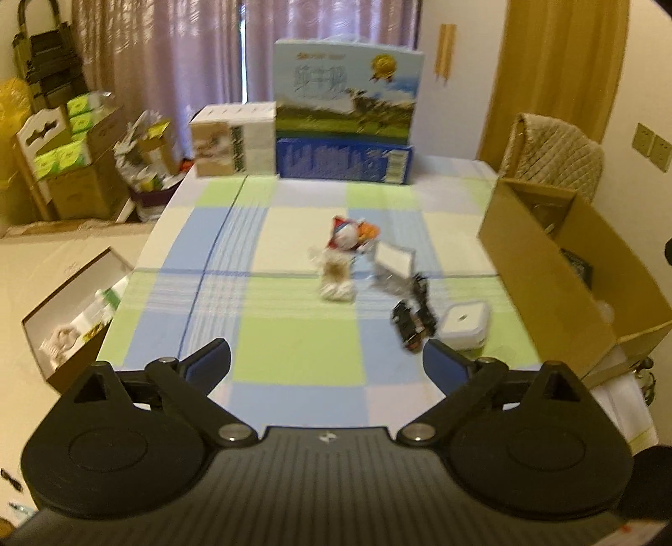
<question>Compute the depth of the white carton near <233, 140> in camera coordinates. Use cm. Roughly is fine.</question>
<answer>Depth: 59 centimetres.</answer>
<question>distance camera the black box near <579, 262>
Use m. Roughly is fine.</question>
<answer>Roughly 0.43 metres.</answer>
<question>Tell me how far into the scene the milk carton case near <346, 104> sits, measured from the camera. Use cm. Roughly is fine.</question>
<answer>Its depth is about 54 centimetres.</answer>
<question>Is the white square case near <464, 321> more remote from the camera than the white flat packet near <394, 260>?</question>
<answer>No</answer>
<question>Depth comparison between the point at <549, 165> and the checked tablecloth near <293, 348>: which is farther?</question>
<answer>The point at <549, 165>, by depth.</answer>
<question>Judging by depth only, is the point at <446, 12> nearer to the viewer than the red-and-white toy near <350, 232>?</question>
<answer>No</answer>
